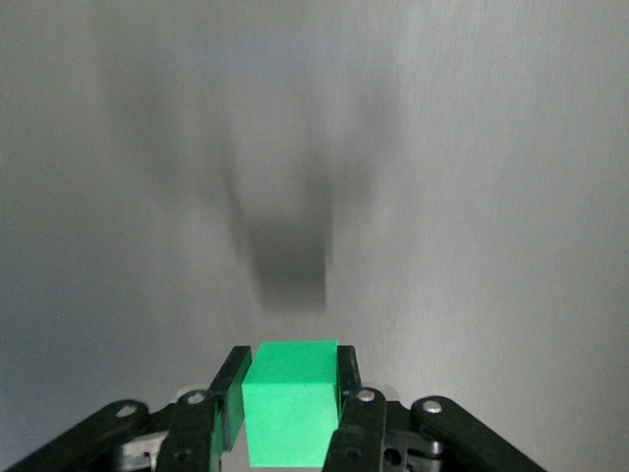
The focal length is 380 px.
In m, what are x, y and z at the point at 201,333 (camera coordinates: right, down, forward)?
(-0.067, 0.054, 0.220)

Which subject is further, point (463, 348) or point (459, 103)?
point (463, 348)

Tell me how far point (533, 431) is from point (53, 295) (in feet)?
0.96

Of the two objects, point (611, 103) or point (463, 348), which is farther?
point (463, 348)

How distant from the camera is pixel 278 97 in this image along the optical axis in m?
0.18

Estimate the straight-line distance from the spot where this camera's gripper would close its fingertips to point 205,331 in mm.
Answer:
78

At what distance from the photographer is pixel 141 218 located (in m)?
0.20

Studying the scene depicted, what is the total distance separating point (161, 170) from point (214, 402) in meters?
0.13

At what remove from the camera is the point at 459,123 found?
176mm

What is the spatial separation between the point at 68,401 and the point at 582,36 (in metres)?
0.34

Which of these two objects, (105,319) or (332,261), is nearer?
(332,261)

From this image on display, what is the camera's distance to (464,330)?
20.6 centimetres

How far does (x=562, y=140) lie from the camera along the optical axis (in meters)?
0.17

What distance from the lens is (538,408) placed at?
216 mm

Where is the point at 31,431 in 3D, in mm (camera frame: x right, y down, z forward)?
(-190, 127, 252)

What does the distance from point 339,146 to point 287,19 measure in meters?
0.06

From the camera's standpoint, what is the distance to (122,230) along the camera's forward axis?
0.675 ft

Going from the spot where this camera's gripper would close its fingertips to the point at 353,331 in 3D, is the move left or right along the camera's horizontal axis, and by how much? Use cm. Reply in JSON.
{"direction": "right", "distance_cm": 3.0}

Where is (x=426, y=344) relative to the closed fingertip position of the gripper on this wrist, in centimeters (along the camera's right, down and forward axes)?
(7.0, -0.4, 4.6)

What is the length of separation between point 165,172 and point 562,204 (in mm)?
198

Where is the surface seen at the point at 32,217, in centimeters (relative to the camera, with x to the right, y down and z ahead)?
(-15.7, -1.2, 20.8)

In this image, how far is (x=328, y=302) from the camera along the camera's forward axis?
0.21 metres

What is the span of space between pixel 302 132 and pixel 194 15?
0.07 meters

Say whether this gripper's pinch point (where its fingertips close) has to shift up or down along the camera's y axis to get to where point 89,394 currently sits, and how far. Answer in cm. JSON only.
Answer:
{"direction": "down", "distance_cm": 3.6}

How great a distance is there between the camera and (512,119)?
0.571ft
